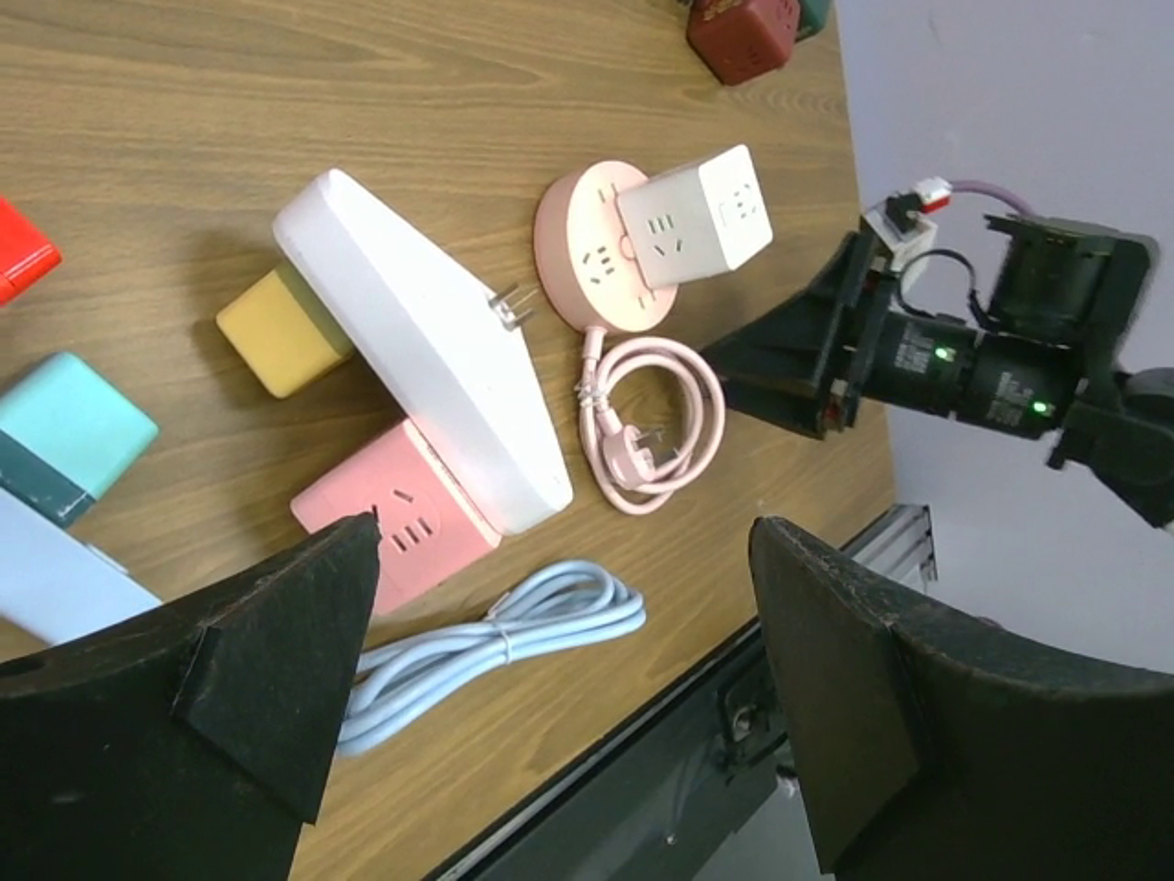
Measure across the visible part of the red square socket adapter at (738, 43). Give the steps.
Actual size ≈ 7.3 cm
Opposite edges: (690, 43), (793, 43)
Apparent size = 793 − 690 = 103 px
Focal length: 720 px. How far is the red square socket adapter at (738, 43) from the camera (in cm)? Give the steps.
Distance from the camera = focal length × actual size ÷ apparent size = 720 × 7.3 ÷ 103 = 51.0 cm
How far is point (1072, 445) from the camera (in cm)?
37.3
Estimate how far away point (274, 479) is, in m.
0.303
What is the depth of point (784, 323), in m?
0.427
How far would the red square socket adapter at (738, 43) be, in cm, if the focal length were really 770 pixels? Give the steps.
Distance from the camera = focal length × actual size ÷ apparent size = 770 × 7.3 ÷ 103 = 54.6 cm
